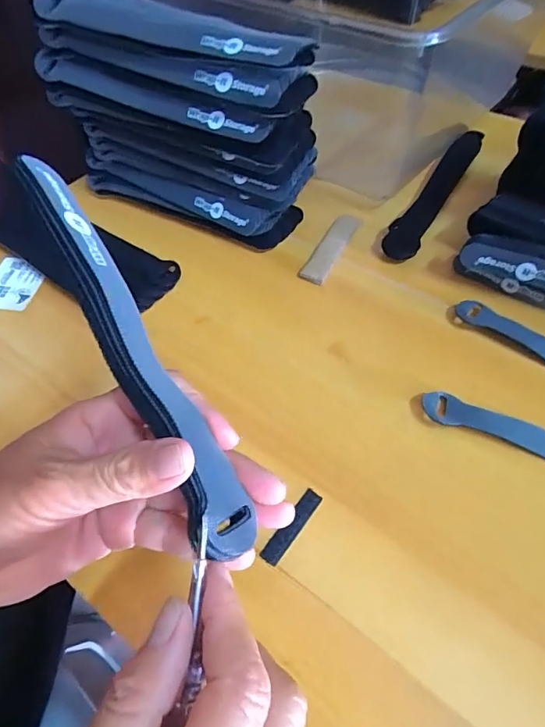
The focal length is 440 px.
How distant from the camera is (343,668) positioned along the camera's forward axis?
0.210 metres

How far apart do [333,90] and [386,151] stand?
15.0 cm

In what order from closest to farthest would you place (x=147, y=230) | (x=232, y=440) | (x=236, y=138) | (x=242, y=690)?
(x=242, y=690)
(x=232, y=440)
(x=236, y=138)
(x=147, y=230)

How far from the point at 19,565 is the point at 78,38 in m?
0.357

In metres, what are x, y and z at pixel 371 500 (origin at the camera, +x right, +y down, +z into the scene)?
(0.057, 0.080, 0.256)

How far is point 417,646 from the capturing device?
21.4 cm

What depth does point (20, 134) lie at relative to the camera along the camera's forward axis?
0.506m

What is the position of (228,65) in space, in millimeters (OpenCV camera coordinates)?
(-30, -203, 305)

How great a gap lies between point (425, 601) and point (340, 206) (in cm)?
32.6

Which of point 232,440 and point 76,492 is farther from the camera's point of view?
point 232,440

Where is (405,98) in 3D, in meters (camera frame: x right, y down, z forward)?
(0.144, -0.287, 0.484)

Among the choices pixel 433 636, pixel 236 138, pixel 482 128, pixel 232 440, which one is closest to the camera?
pixel 232 440

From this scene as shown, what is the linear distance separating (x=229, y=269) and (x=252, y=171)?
0.259 ft

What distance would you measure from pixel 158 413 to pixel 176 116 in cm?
25.9

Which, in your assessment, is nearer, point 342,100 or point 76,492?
point 76,492

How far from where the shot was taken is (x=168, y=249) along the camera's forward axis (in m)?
0.413

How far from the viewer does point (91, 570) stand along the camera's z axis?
24.1 cm

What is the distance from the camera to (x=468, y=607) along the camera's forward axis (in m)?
0.225

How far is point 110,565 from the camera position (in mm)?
243

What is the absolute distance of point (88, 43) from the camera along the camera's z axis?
1.082ft

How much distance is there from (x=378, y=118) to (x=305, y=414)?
0.376 meters

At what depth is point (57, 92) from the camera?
0.361 meters

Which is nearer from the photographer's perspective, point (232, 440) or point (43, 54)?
point (232, 440)
